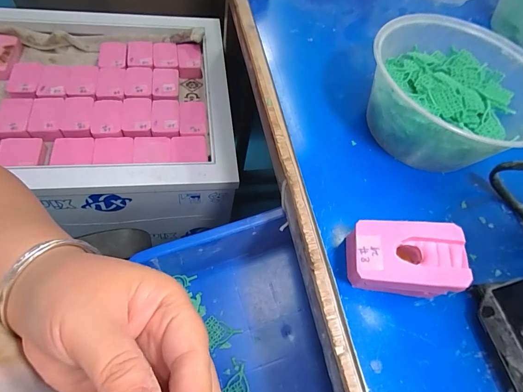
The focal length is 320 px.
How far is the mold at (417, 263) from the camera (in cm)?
23.5
